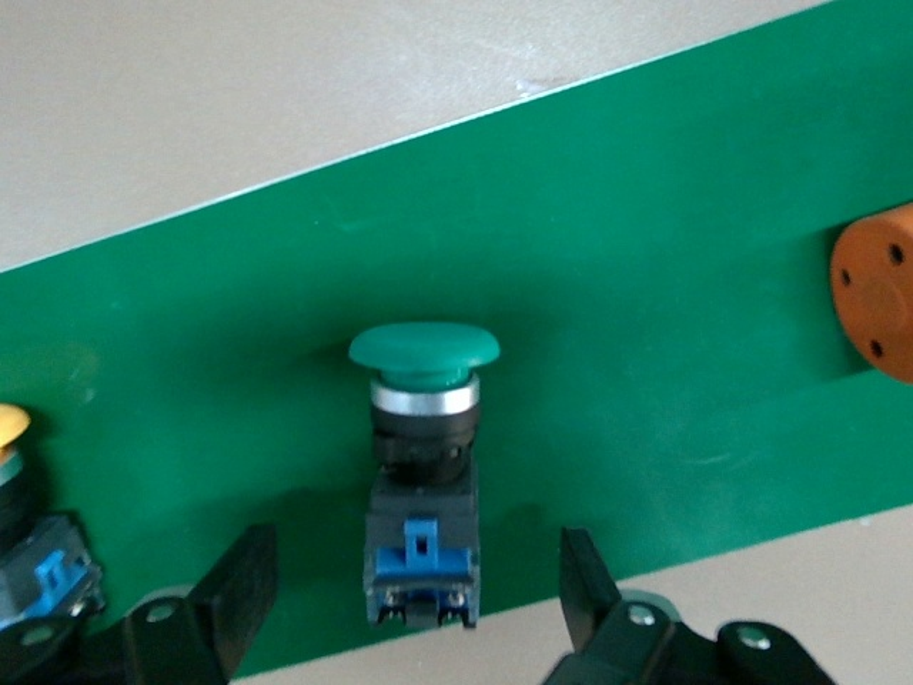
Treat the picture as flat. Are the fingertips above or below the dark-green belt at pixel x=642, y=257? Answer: Below.
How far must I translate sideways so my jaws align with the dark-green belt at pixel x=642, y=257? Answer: Right 0.061 metres.
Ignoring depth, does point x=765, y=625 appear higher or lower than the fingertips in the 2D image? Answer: Lower.
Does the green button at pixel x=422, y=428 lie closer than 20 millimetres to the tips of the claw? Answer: No.
